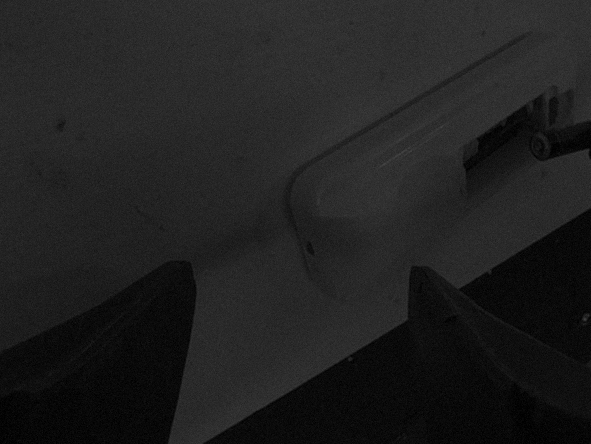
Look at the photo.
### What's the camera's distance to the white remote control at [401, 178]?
around 18.4 cm

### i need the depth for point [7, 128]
around 13.1 cm

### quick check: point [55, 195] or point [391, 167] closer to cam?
point [55, 195]

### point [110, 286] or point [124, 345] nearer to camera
point [124, 345]

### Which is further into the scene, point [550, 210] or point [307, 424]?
point [550, 210]

